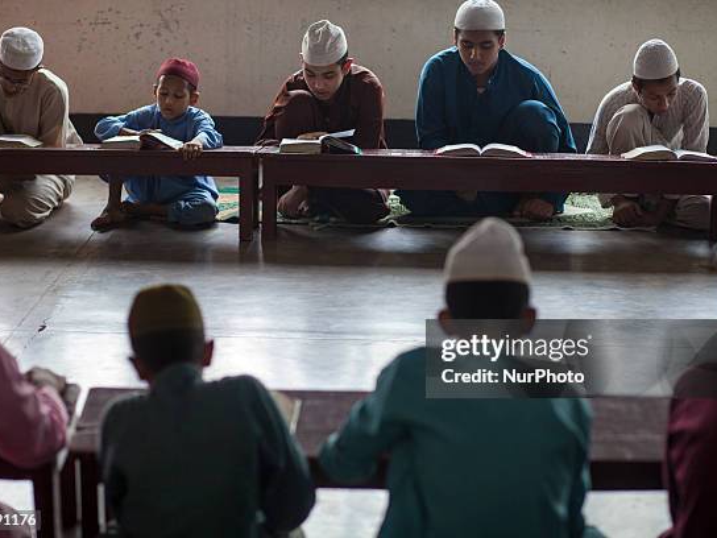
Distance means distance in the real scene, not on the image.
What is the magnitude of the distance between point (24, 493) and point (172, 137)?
5.85 metres

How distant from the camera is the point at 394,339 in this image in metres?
8.00

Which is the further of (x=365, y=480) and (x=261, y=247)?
(x=261, y=247)

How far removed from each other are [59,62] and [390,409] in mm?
12615

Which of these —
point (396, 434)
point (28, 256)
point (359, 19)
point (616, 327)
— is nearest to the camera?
point (396, 434)

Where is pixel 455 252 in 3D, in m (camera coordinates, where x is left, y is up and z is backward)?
(-0.17, 0.03, -3.90)

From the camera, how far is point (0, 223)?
11.5 metres

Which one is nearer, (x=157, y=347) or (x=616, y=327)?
(x=157, y=347)

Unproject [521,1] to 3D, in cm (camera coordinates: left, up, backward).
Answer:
(-114, 188, -1580)

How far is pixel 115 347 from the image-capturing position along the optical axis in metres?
7.71

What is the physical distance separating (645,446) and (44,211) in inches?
299

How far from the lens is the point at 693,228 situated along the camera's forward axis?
37.8ft

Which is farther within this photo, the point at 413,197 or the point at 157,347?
the point at 413,197

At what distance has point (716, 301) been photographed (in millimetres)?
8985

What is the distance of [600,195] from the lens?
12303mm

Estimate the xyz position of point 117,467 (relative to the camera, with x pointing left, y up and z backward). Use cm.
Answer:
(42, -35, -392)

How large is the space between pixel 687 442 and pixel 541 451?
34cm

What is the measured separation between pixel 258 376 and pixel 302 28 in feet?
29.5

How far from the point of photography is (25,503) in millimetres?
5544

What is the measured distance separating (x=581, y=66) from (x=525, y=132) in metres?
4.66

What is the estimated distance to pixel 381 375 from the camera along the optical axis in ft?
13.0

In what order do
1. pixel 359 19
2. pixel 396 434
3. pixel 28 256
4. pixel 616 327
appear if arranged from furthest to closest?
pixel 359 19, pixel 28 256, pixel 616 327, pixel 396 434

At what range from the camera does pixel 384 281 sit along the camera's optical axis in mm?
9504
